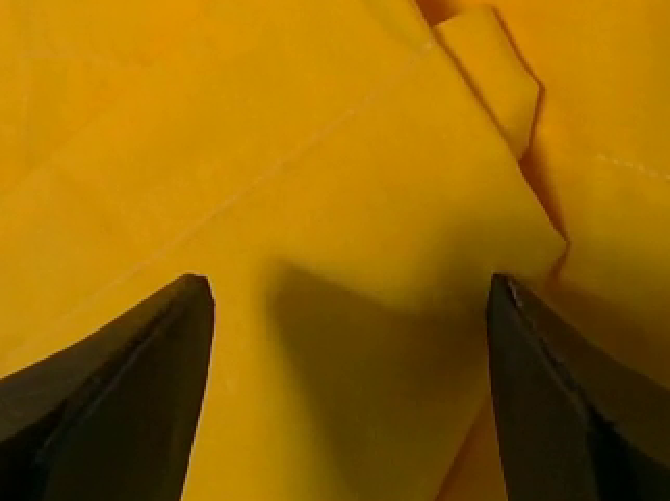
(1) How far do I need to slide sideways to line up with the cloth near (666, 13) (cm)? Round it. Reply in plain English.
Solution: 5 cm right to line up with the cloth near (666, 13).
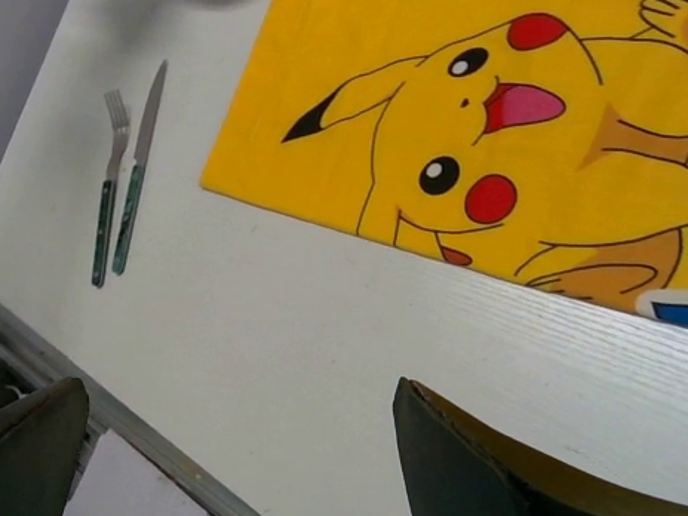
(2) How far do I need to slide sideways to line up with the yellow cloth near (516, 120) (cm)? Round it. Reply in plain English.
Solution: 18 cm right to line up with the yellow cloth.
